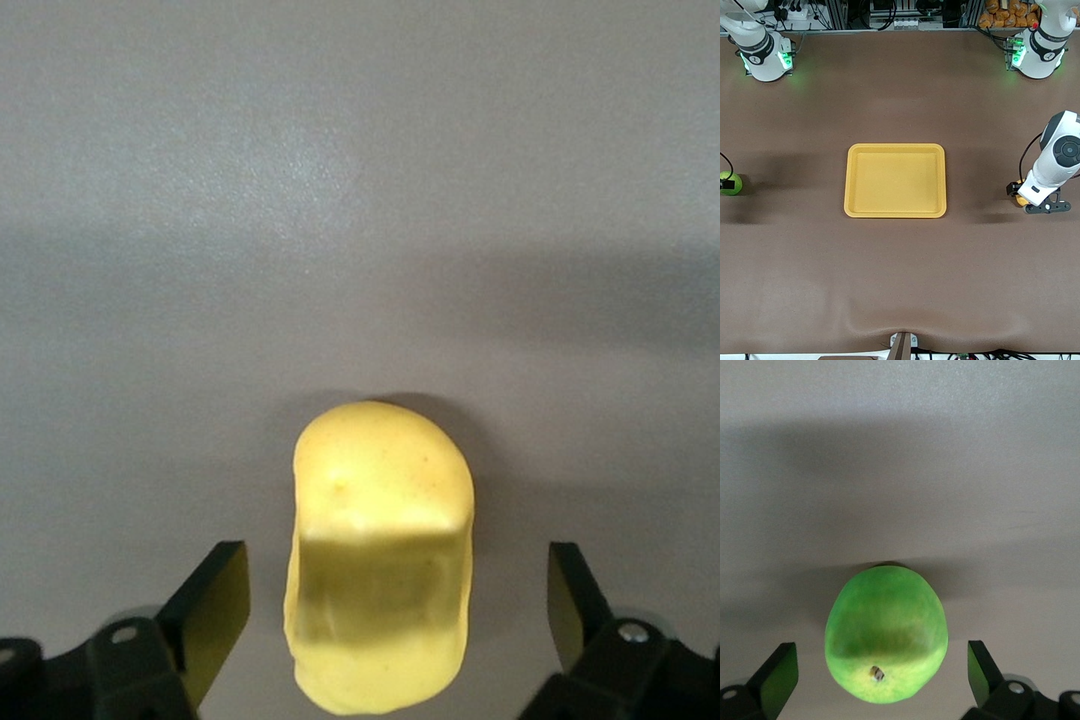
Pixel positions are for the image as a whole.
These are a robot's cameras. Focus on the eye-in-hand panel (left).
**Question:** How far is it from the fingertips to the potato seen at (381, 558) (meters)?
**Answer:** 0.020

